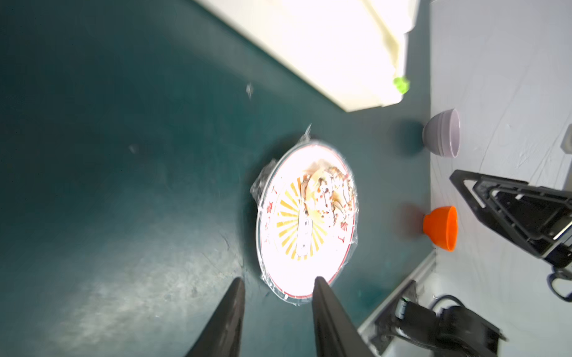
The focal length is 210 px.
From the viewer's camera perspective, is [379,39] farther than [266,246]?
Yes

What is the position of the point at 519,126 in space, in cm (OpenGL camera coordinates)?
(56.7, 11.8, -52.0)

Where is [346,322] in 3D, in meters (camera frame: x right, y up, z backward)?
(0.020, -0.045, -0.071)

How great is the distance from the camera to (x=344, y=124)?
31.6 centimetres

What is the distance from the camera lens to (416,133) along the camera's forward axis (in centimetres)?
53.8

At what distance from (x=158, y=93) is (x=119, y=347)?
0.172m

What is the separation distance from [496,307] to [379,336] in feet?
1.415

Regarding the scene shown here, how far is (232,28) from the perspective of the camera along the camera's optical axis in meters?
0.190

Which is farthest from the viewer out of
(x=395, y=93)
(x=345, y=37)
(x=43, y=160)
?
(x=395, y=93)

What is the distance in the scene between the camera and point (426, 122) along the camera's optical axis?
1.942 ft

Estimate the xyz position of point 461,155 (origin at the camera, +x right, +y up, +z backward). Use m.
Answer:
(0.492, 0.061, -0.597)

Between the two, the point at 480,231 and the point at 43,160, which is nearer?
the point at 43,160

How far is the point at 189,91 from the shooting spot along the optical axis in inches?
6.58

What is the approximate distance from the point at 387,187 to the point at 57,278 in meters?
0.456

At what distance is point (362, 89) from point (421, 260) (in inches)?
20.46

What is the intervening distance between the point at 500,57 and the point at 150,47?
766 mm

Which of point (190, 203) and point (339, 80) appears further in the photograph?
point (339, 80)

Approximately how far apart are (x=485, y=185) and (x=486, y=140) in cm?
41.0

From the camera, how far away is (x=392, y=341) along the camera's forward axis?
43.2cm

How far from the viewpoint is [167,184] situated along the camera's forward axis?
6.24 inches

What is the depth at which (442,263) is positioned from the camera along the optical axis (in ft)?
2.135

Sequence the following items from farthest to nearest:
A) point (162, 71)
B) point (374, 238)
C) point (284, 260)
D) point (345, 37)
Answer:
point (374, 238) > point (284, 260) > point (345, 37) > point (162, 71)

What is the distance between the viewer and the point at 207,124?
0.178m
